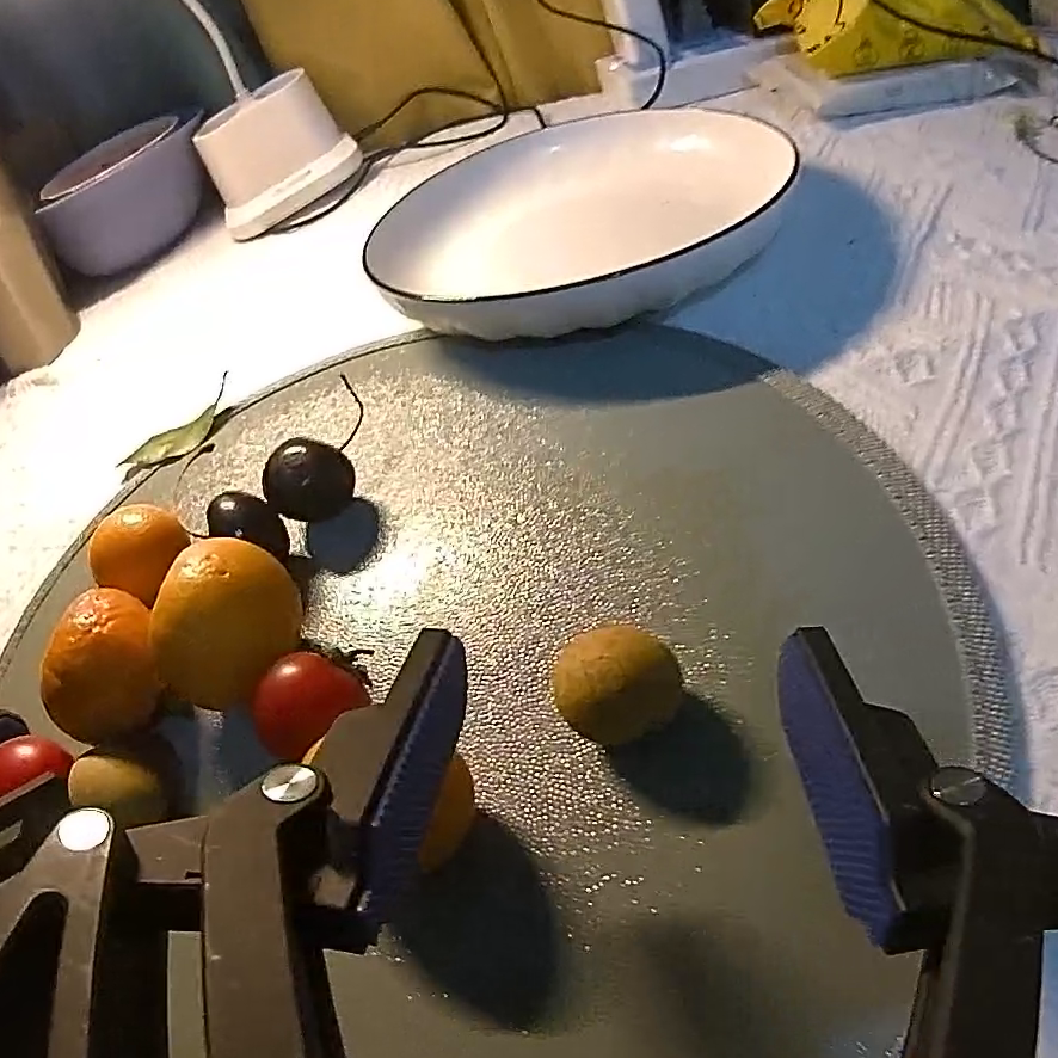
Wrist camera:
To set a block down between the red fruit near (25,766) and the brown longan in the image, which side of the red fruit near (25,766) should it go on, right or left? Right.
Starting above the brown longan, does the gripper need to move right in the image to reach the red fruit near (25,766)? No.
